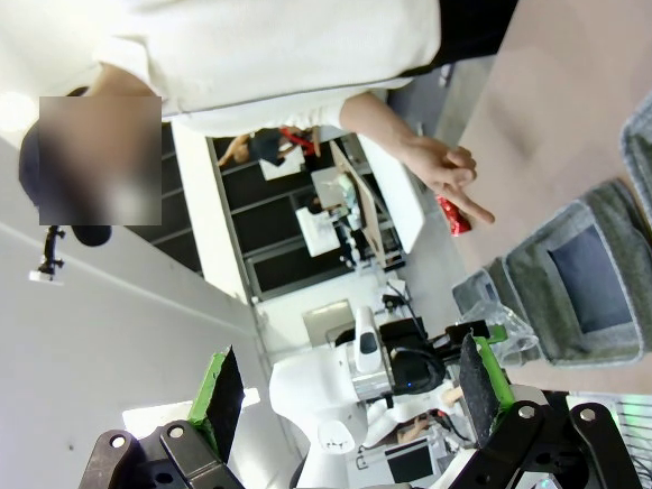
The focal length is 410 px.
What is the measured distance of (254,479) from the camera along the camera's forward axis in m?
3.455

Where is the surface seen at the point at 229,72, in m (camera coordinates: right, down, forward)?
(-0.146, -0.258, 0.571)

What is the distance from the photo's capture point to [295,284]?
18.427 ft

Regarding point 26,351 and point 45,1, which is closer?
point 26,351

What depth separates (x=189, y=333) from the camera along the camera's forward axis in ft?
11.339

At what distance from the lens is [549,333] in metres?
0.633

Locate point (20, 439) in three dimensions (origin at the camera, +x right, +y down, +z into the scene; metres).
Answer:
(-1.288, 0.814, 1.237)

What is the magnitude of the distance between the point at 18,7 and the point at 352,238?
14.199 ft

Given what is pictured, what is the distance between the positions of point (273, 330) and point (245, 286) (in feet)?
2.347

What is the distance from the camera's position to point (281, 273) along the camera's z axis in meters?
5.612

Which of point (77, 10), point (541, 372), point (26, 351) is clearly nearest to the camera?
point (541, 372)

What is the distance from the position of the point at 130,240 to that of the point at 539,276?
295.9 centimetres

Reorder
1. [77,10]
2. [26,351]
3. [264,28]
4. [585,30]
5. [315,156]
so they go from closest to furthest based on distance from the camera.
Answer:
[585,30] → [264,28] → [26,351] → [77,10] → [315,156]

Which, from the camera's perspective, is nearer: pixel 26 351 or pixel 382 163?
pixel 26 351

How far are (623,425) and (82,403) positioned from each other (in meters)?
2.251

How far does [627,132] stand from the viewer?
0.321m

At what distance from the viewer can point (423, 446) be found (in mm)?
2759

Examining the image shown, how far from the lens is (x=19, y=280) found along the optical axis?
1.603 metres

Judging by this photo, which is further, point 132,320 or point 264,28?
point 132,320

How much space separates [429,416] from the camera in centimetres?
251.9

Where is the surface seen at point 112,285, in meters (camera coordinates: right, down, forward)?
(-1.427, 0.273, 2.498)

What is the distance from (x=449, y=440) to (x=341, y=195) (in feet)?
6.661

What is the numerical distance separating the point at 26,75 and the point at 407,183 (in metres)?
3.764
